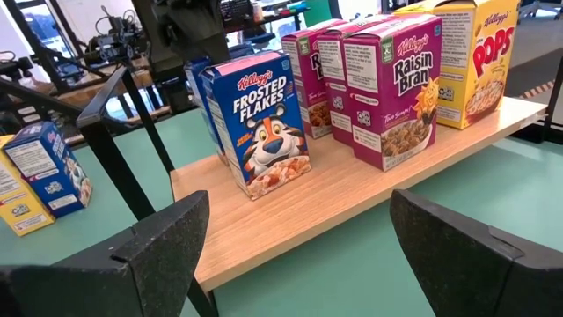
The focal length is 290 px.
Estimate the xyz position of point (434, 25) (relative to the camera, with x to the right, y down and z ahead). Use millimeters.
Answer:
(122, -106, 226)

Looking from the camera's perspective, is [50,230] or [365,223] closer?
[365,223]

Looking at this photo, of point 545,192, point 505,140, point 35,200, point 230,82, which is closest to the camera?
point 230,82

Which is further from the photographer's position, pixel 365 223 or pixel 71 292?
pixel 365 223

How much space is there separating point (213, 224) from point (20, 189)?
1.045ft

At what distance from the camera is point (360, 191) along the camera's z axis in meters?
0.252

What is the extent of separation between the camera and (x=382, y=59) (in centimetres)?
21.6

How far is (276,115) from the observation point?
25.5 centimetres

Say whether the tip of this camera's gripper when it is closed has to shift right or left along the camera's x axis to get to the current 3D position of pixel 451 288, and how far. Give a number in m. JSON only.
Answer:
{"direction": "right", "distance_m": 0.036}

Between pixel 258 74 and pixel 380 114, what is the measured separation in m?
0.106

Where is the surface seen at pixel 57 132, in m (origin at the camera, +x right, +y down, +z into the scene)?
(-0.349, -0.041, 0.443)

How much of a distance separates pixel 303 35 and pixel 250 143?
13.1cm

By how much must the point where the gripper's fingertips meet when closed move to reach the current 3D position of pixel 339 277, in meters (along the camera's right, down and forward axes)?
(0.038, 0.081, 0.128)

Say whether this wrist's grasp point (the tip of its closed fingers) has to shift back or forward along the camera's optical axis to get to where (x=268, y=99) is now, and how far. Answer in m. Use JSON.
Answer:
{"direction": "forward", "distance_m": 0.136}

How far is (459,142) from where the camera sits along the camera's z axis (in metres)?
0.281

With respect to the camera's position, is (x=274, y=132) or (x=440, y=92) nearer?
(x=274, y=132)

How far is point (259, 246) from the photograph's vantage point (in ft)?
0.733

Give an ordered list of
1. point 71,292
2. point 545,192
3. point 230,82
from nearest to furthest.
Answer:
point 71,292, point 230,82, point 545,192

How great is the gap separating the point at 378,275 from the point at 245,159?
14.7 cm

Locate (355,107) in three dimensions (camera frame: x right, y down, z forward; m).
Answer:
(0.070, -0.047, 0.265)

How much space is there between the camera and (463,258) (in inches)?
2.82

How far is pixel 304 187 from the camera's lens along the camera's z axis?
275 mm

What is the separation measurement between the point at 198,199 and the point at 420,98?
22.6 cm

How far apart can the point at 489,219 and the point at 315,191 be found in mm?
152

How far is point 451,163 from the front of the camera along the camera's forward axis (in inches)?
10.61

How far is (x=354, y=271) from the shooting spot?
9.39 inches

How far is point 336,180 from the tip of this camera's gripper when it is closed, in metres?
0.169
